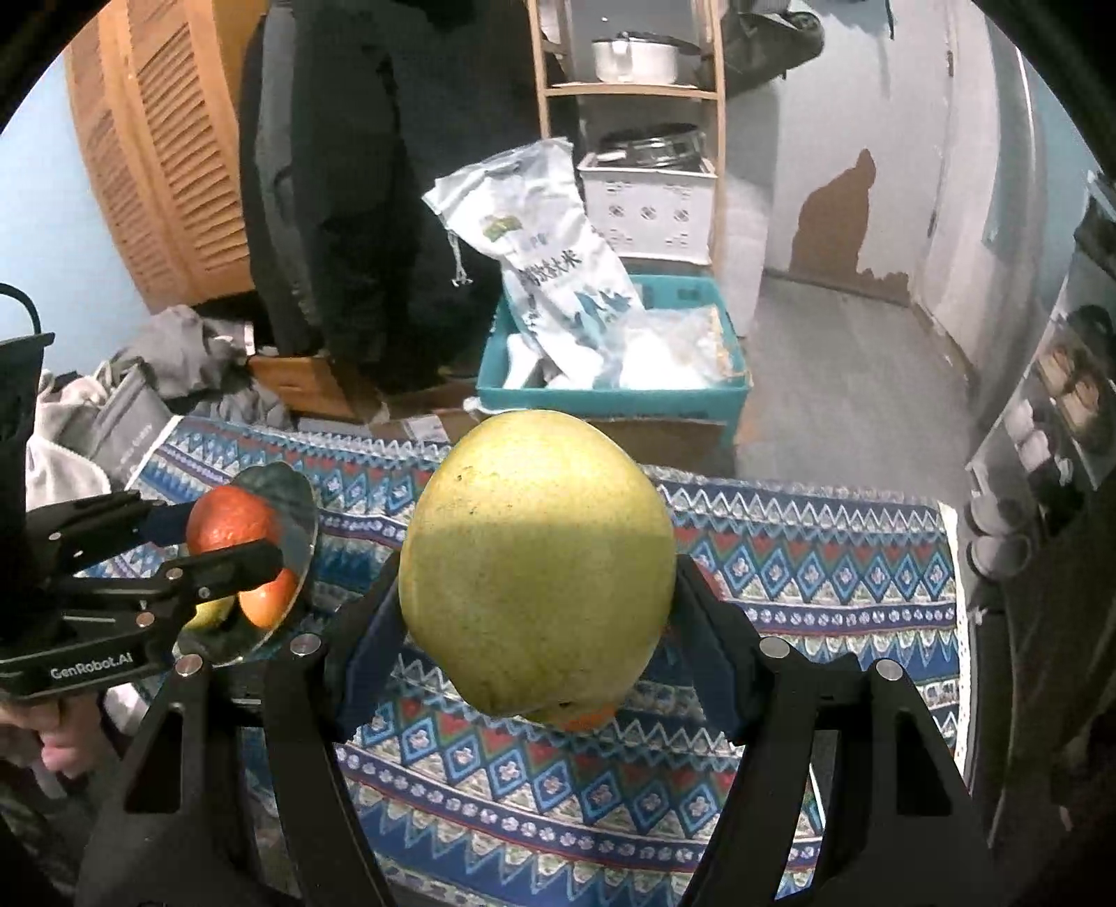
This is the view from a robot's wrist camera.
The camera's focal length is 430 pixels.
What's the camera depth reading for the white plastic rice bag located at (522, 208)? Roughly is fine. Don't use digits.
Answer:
Fifty-two centimetres.
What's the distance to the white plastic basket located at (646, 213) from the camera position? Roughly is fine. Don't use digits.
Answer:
Sixty-one centimetres.
